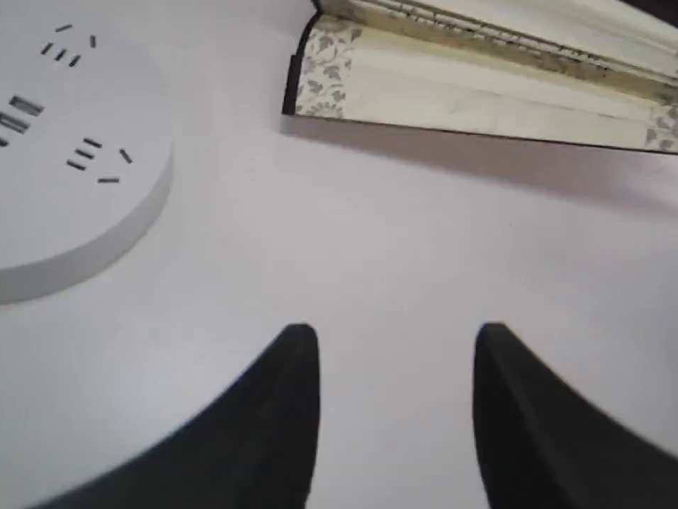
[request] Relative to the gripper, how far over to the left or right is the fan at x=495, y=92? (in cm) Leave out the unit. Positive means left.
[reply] -4.9
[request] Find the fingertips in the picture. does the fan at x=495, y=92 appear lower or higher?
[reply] higher
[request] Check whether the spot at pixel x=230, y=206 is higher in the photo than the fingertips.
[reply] yes
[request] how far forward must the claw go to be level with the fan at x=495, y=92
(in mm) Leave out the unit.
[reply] 191
